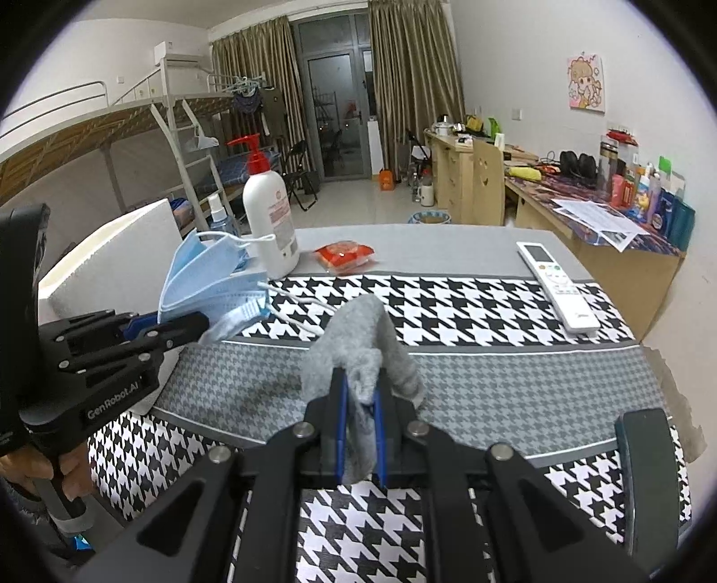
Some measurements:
Of the pair the red snack packet and the foam box, the one farther out is the red snack packet.
To fit around the red snack packet, the fingers should spread 2.6 inches.
Measured point to point, the red snack packet at pixel x=342, y=256 and the foam box at pixel x=143, y=235 are 9.3 inches apart.
